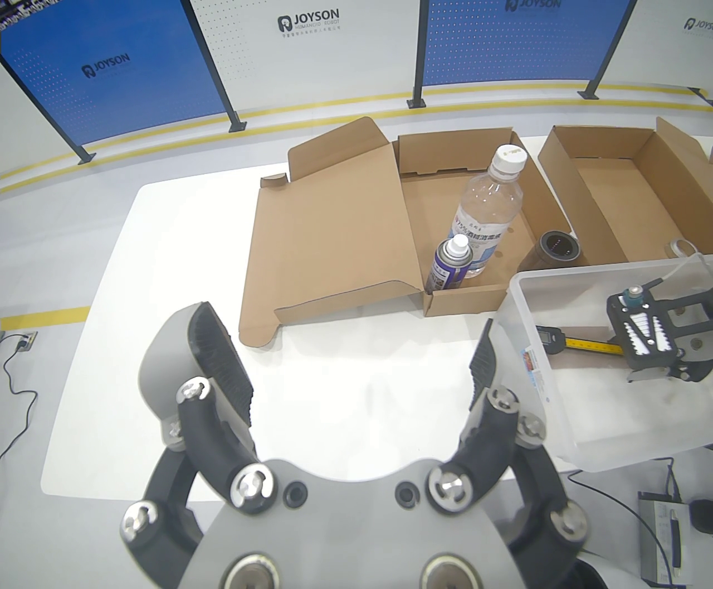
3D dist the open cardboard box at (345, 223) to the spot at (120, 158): 113.0 inches
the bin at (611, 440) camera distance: 11.5 inches
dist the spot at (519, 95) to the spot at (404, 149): 96.3 inches
